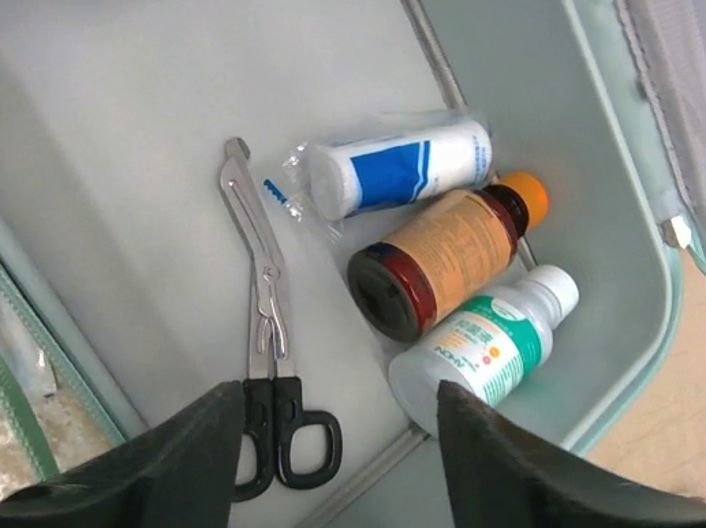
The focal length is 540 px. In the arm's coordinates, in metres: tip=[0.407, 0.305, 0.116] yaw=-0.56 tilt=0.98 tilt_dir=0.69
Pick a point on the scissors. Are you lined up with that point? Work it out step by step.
Scissors: at (276, 415)
Where the gripper would land if lowered vertically: (259, 378)
Offset right in the picture ≈ 0.007 m
Offset up in the picture ≈ -0.015 m
Picture right, in the arm's axes = (cos(yaw), sin(yaw)) = (cos(-0.56), sin(-0.56)) = (0.847, -0.531)
Picture up, in the arm's axes = (-sin(yaw), cos(yaw)) = (0.531, 0.847)
Move = offset right × picture right + offset up × picture up = 0.007 × (0.847, -0.531) + (-0.015) × (0.531, 0.847) = (-0.002, -0.016) m
Target = tip + move = (0.407, 0.305) + (-0.002, -0.016) = (0.405, 0.289) m
Distance to move = √((-0.002)² + (-0.016)²) = 0.016 m
Lined up (within 0.02 m)? 0.016 < 0.02, so yes
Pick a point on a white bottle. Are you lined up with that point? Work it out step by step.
White bottle: at (495, 340)
Where the gripper would land if lowered vertically: (259, 378)
Offset right in the picture ≈ 0.093 m
Offset up in the picture ≈ 0.016 m
Picture right, in the arm's axes = (cos(yaw), sin(yaw)) = (cos(-0.56), sin(-0.56)) = (0.847, -0.531)
Picture up, in the arm's axes = (-sin(yaw), cos(yaw)) = (0.531, 0.847)
Move = offset right × picture right + offset up × picture up = 0.093 × (0.847, -0.531) + 0.016 × (0.531, 0.847) = (0.087, -0.036) m
Target = tip + move = (0.407, 0.305) + (0.087, -0.036) = (0.494, 0.269) m
Distance to move = √(0.087² + (-0.036)²) = 0.094 m
Lined up (within 0.02 m)? 0.094 ≥ 0.02, so no
